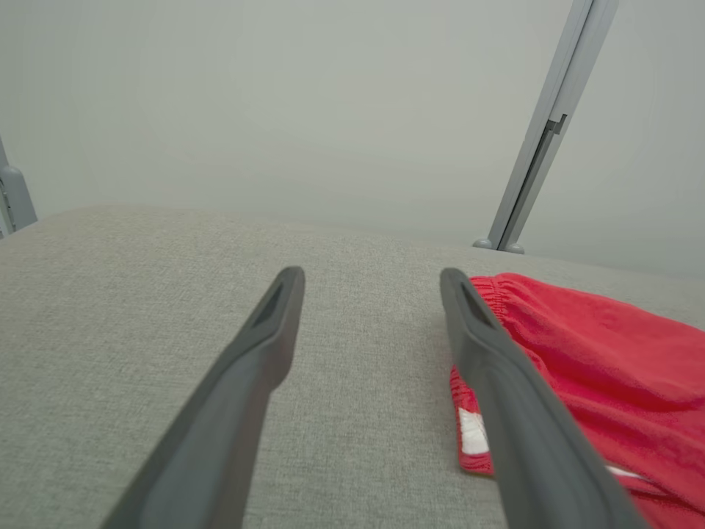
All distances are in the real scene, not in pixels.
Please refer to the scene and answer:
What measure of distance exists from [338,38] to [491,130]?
0.303m

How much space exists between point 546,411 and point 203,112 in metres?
0.730

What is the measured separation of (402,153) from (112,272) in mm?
499

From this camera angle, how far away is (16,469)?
0.177m

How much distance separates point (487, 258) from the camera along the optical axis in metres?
0.406

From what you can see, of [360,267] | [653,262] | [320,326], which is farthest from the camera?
[653,262]

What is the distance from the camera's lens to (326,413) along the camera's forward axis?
0.710ft

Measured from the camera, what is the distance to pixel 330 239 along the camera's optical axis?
41.0 centimetres

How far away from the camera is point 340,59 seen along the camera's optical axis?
1.916ft

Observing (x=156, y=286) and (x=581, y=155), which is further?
(x=581, y=155)

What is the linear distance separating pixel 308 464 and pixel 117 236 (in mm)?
303

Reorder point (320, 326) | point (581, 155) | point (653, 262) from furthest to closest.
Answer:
1. point (653, 262)
2. point (581, 155)
3. point (320, 326)

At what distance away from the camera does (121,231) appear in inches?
14.99

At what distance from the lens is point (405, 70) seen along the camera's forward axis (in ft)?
1.911

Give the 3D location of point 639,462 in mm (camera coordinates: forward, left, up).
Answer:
(174, -150, -105)

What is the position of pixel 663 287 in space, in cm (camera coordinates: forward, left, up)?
(40.2, -38.1, -2.9)

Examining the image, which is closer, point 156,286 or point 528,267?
point 156,286

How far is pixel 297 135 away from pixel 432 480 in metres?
0.604

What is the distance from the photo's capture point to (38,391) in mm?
212

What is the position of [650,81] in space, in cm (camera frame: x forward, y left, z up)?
(54.2, -50.4, 31.1)

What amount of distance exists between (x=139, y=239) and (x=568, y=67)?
67.2 cm

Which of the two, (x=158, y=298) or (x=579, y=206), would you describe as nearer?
(x=158, y=298)

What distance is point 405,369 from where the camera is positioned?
0.247 meters
